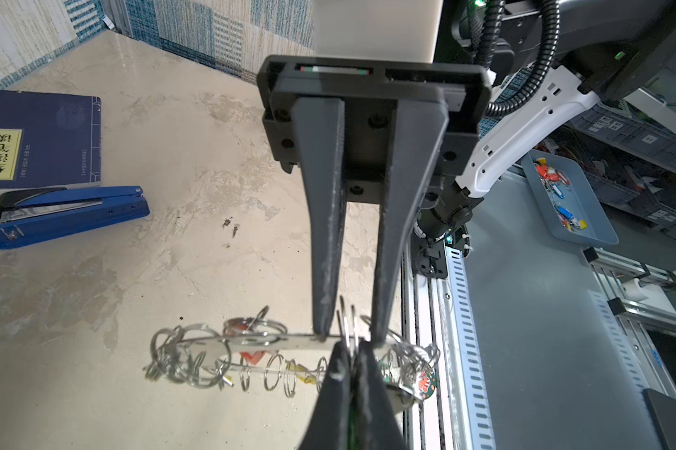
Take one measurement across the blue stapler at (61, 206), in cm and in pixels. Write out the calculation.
Physical span ≈ 6.1 cm
Edges: (56, 187), (68, 234)
Apparent span = √((68 − 56)² + (234 − 187)²) = 49 px
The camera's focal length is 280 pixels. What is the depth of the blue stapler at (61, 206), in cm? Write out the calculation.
Depth = focal length × physical span / apparent span = 280 × 6.1 / 49 = 34.9 cm
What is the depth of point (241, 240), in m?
0.441
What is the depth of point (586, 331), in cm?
56.2
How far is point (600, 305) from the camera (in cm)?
61.9
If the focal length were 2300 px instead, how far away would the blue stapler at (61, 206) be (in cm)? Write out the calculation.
Depth = focal length × physical span / apparent span = 2300 × 6.1 / 49 = 286.3 cm
